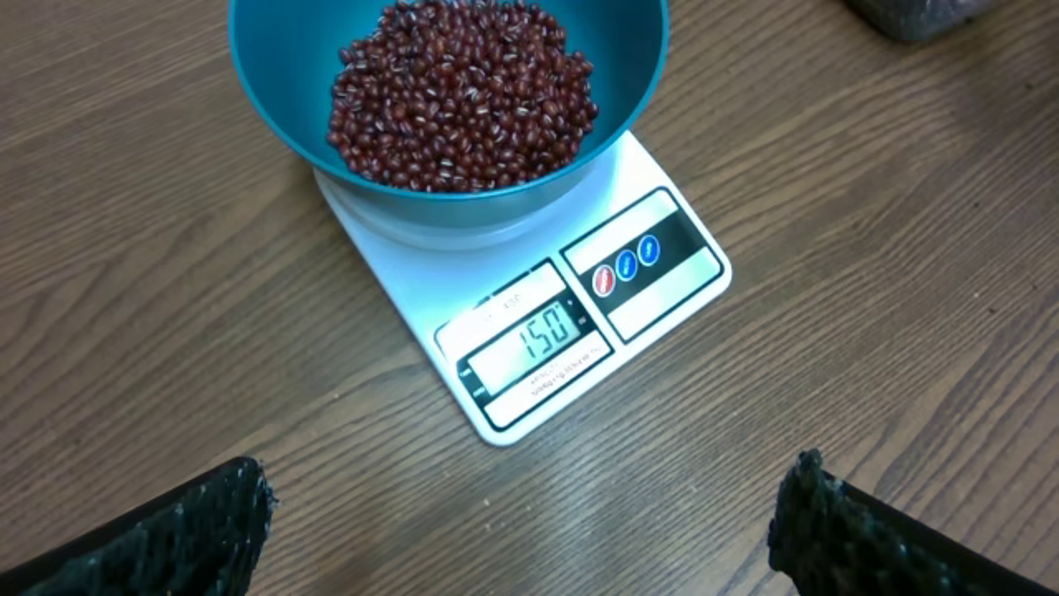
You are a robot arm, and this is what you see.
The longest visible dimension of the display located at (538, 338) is 2.0 in.
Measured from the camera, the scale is 10.1 in away.
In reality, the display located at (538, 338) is 0.8 in wide.
